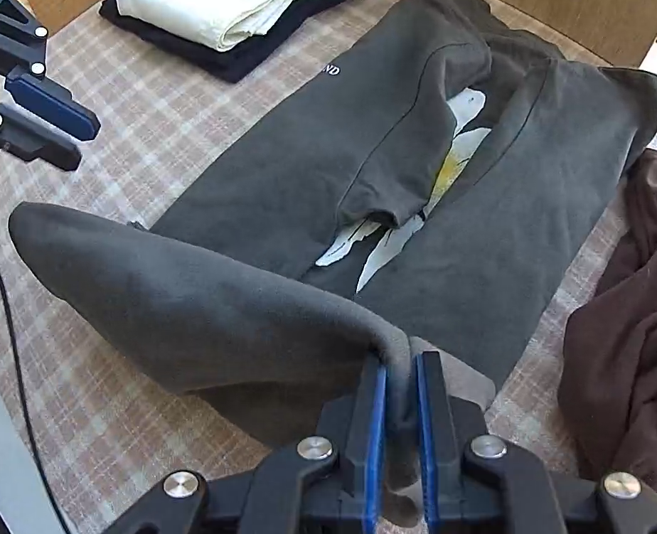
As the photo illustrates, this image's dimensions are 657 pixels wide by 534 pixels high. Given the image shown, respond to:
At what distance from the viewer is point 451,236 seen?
0.270 m

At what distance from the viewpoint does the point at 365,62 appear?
1.082ft

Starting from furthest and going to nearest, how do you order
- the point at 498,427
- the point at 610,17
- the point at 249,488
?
the point at 610,17, the point at 498,427, the point at 249,488

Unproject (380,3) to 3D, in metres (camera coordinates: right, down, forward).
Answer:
(0.045, -0.274, 0.394)

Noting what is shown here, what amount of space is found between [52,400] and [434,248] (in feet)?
0.991

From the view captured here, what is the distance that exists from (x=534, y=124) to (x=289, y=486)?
30.7cm

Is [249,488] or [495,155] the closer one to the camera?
[249,488]

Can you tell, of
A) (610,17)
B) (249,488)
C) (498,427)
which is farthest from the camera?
(610,17)

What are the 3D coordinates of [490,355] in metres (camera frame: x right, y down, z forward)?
(0.093, 0.053, 0.238)

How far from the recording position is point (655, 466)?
0.164m

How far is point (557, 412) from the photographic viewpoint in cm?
23.1

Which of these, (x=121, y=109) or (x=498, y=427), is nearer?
(x=498, y=427)

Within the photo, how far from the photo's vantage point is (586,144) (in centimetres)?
27.3

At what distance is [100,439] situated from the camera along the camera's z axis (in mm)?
260

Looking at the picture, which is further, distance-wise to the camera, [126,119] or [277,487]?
[126,119]

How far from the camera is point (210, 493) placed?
2.83 inches

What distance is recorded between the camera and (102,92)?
382mm

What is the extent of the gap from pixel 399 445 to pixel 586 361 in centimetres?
17.7

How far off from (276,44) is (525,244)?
0.939 ft

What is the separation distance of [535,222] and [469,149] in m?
0.074

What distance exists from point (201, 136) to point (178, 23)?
0.134m

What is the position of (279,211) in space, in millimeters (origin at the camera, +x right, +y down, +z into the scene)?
(-34, -37, 297)

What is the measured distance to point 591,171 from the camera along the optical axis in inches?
10.49
